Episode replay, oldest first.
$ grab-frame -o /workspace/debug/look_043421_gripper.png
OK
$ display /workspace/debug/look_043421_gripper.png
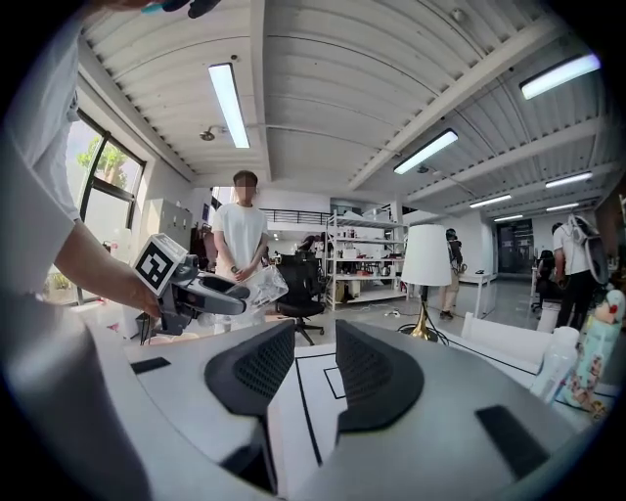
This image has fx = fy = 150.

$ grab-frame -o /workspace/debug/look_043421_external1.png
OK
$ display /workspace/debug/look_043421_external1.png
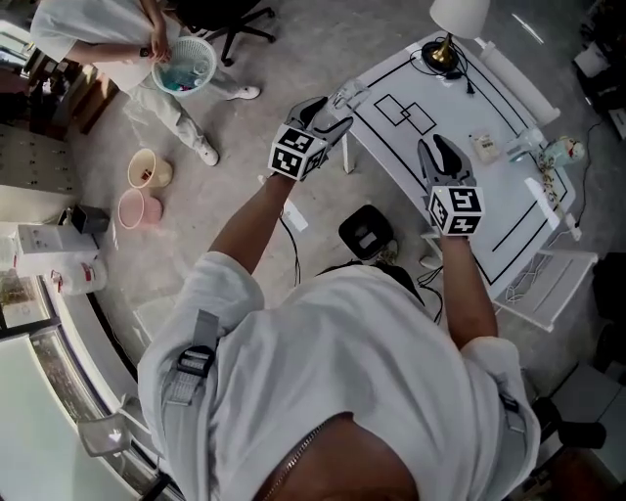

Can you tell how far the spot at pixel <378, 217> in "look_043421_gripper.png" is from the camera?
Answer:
I'd say 317cm.
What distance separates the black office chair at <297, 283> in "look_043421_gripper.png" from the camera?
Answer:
Around 211cm.
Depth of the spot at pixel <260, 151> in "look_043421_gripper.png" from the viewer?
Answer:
230cm.
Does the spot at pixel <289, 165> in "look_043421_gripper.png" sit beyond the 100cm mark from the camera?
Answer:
Yes
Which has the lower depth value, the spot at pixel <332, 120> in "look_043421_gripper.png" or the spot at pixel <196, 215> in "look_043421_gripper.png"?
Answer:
Closer: the spot at pixel <332, 120> in "look_043421_gripper.png"
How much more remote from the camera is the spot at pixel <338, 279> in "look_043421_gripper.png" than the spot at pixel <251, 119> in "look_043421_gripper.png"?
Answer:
Looks like 130cm.
